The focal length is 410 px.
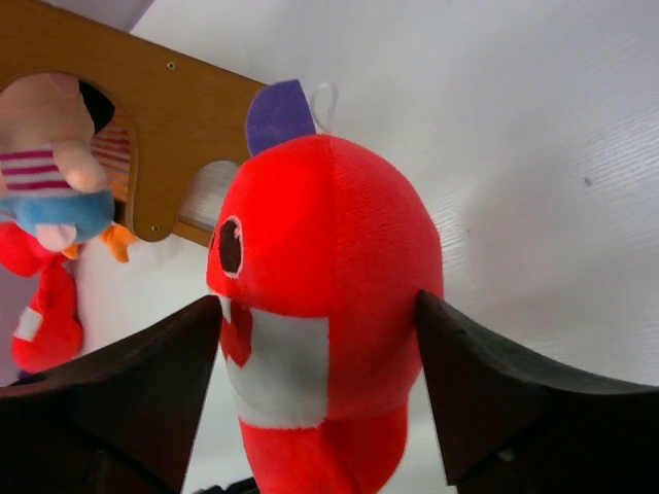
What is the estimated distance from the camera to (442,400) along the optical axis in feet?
0.379

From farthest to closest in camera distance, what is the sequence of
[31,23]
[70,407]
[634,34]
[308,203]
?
[634,34]
[31,23]
[308,203]
[70,407]

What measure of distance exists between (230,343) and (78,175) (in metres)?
0.226

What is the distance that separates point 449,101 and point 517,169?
8.1 centimetres

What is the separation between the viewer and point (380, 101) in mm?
375

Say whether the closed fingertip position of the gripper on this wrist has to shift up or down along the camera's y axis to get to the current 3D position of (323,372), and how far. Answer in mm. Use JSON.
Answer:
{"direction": "down", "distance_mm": 19}

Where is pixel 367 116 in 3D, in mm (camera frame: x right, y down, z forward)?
(33, -126, 383)

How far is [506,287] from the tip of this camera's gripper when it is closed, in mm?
226

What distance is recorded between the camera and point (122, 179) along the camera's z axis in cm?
35.5

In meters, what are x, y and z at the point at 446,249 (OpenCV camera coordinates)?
(0.098, 0.000, 0.349)

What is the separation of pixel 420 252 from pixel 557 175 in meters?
0.209

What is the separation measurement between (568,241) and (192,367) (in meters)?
0.281

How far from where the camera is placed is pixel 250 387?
0.141 m

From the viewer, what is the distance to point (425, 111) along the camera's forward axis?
35.1 centimetres

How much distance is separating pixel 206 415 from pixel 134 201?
0.364 meters

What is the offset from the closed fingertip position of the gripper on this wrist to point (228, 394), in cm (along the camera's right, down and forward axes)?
(-12.9, 16.9, 37.7)

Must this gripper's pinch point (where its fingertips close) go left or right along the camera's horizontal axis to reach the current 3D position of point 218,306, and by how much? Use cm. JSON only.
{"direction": "left", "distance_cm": 3.5}

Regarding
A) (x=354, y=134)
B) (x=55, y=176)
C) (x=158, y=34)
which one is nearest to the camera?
(x=55, y=176)

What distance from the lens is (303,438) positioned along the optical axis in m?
0.139

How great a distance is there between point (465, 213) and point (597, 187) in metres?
0.094

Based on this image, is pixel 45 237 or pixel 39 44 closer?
pixel 39 44

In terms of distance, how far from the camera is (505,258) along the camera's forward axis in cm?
32.2

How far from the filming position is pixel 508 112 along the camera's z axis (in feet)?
1.026

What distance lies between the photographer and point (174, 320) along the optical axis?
4.47 inches

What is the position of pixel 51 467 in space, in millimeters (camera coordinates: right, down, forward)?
(-43, 34, 62)

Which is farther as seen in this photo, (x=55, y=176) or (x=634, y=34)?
(x=55, y=176)
